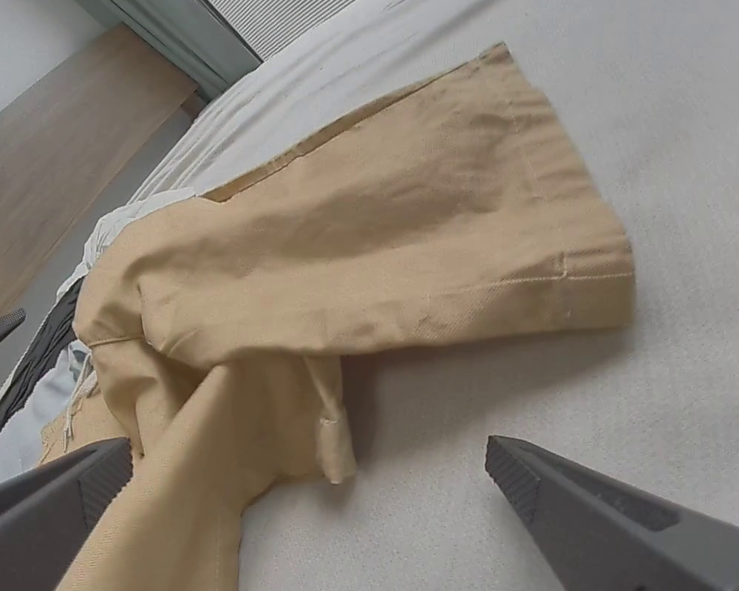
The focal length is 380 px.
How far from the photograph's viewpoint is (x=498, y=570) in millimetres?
89

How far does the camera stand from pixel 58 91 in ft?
2.677

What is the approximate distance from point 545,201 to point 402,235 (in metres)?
0.058

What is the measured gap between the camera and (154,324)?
0.157 metres

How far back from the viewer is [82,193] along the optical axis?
87.0cm

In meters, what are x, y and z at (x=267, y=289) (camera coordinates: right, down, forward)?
(-0.040, -0.002, 0.148)

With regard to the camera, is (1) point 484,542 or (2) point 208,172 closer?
(1) point 484,542

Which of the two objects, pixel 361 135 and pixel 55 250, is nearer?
pixel 361 135

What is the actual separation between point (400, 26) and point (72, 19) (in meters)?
1.356

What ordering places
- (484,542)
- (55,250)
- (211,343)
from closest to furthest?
(484,542)
(211,343)
(55,250)

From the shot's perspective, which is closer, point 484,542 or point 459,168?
point 484,542

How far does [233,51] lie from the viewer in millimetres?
1089

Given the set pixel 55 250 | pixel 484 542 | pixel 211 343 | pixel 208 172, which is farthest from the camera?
pixel 55 250

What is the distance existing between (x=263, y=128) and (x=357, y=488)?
492 mm

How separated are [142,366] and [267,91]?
63.8cm

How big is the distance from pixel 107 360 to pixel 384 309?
0.531 ft

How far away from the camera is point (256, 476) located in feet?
0.460

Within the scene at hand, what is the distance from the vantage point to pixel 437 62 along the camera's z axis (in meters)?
0.285

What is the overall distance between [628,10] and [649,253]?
0.599 feet

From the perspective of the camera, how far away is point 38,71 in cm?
80.3

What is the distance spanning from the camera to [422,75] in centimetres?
28.5

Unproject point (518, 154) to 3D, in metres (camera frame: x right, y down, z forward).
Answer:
(0.068, -0.061, 0.161)

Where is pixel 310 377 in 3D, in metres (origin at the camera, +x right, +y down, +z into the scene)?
(-0.019, 0.027, 0.123)
